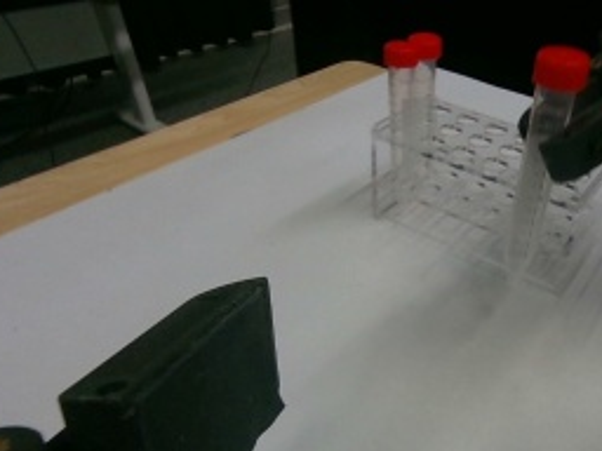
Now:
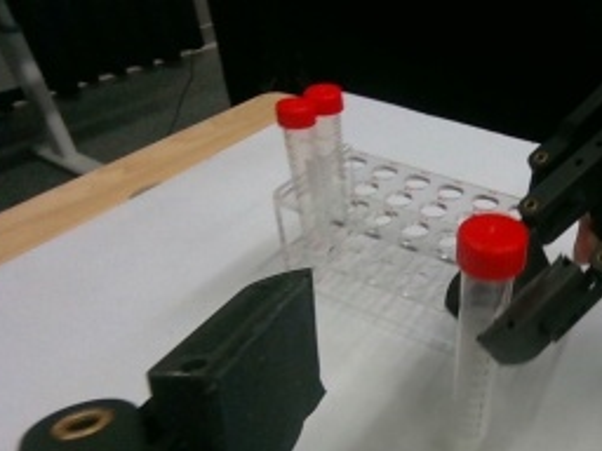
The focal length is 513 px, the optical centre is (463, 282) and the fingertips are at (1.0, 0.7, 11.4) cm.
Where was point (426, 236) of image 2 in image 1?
[504, 171]
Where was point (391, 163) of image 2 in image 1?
[473, 113]
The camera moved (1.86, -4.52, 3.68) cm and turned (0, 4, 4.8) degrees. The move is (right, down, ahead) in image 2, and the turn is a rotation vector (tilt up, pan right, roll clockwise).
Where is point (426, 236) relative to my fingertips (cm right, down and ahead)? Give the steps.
In image 1: (504, 171)
Lens distortion: small
Without the rotation = (504, 171) rotated by (0, -4, -4.8) degrees = (459, 170)
Disparity in y = 170 - 236 = -66 px
Pixels from centre = 170 - 282 = -112 px
Depth = (focal length * move down - pixels from centre * move ahead) / disparity = (513 * (-4.52) - (-112) * 3.68) / (-66) = (-2318.76 - (-412.16)) / (-66) = -1906.6 / (-66) = 28.9 cm
Right of the camera = (x - centre x) * depth / focal length = (426 - 463) * 28.9 / 513 = -2.1 cm
Down from the camera = (y - centre y) * depth / focal length = (236 - 282) * 28.9 / 513 = -2.6 cm
Offset = (right, down, depth) - fingertips = (-2.1, -2.6, 28.9) - (1.0, 0.7, 11.4) = (-3.1, -3.3, 17.5) cm
Would the fingertips close on that exact spot? no
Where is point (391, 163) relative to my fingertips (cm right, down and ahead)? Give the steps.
In image 1: (473, 113)
Lens distortion: small
Without the rotation = (473, 113) rotated by (0, -4, -4.8) degrees = (423, 114)
Disparity in y = 114 - 163 = -49 px
Pixels from centre = 114 - 282 = -168 px
Depth = (focal length * move down - pixels from centre * move ahead) / disparity = (513 * (-4.52) - (-168) * 3.68) / (-49) = (-2318.76 - (-618.24)) / (-49) = -1700.52 / (-49) = 34.7 cm
Right of the camera = (x - centre x) * depth / focal length = (391 - 463) * 34.7 / 513 = -4.9 cm
Down from the camera = (y - centre y) * depth / focal length = (163 - 282) * 34.7 / 513 = -8.0 cm
Offset = (right, down, depth) - fingertips = (-4.9, -8.0, 34.7) - (1.0, 0.7, 11.4) = (-5.9, -8.7, 23.3) cm
Would the fingertips close on that exact spot? no
